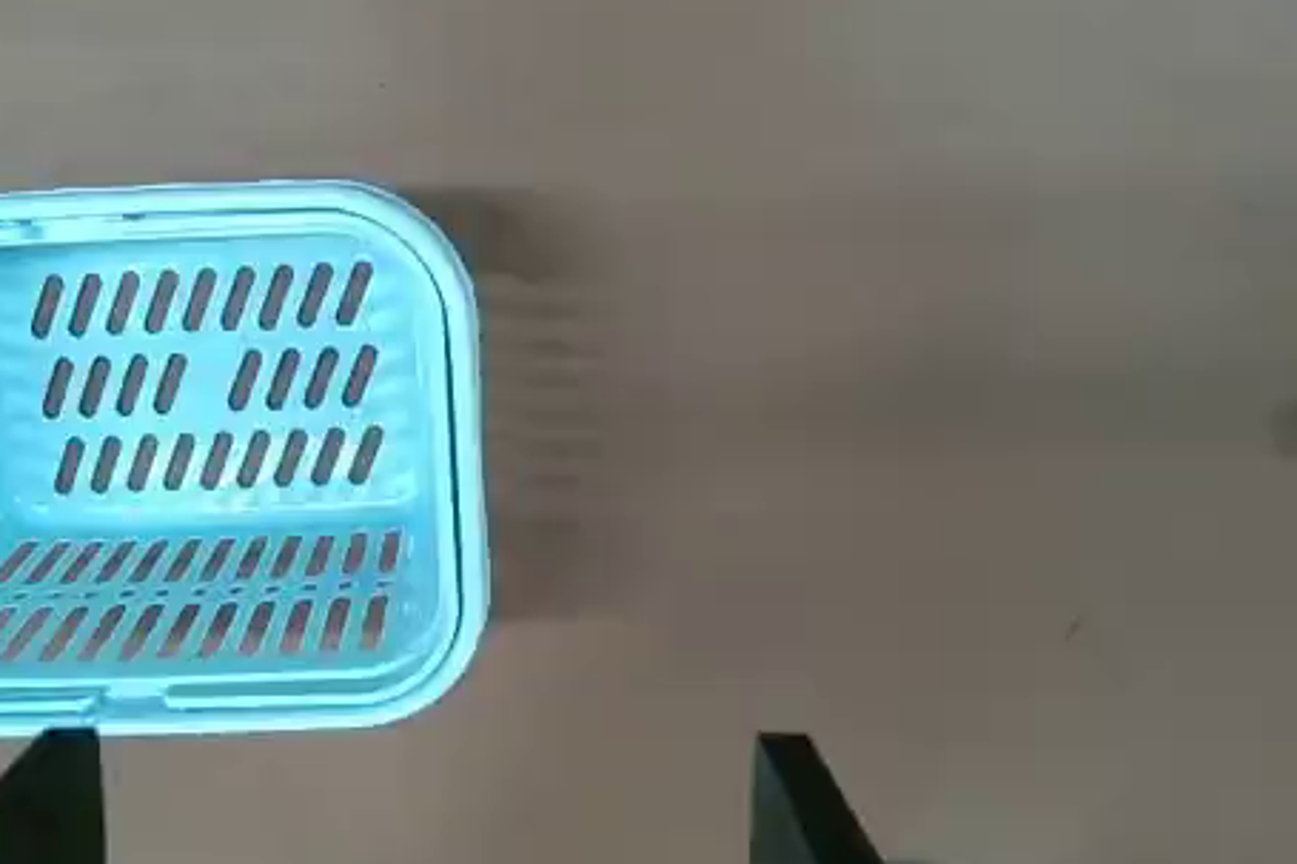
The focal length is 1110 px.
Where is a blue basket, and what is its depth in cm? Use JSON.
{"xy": [109, 460], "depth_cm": 64.7}
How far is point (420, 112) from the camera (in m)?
0.598
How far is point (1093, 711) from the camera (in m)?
0.672
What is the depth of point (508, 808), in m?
0.697
